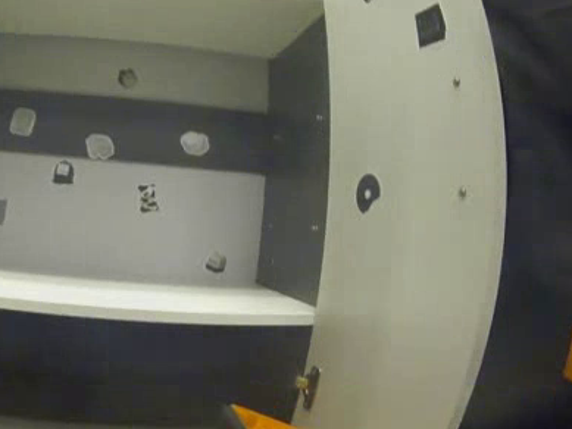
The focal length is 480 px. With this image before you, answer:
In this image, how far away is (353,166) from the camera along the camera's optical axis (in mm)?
506

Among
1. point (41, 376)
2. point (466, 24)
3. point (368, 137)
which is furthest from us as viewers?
point (41, 376)

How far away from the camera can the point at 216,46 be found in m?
0.735

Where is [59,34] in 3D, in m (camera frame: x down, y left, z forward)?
(-0.344, 0.354, 0.657)

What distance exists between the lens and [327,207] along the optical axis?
577 mm

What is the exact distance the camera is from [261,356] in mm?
690

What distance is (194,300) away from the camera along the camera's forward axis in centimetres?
56.5

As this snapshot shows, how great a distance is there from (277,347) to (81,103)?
0.524 m

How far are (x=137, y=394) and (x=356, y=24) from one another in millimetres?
629

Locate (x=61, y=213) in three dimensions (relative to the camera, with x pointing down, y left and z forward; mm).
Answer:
(1, 346, 668)

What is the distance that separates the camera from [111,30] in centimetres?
65.3

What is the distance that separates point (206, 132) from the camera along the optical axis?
0.764 metres

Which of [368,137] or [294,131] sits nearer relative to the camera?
[368,137]

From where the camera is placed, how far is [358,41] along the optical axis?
496 mm

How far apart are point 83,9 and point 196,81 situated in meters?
0.244

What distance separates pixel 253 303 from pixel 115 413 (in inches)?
9.97

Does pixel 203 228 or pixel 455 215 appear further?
pixel 203 228

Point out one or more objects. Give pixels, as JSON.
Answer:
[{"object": "cabinet", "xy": [115, 296]}]
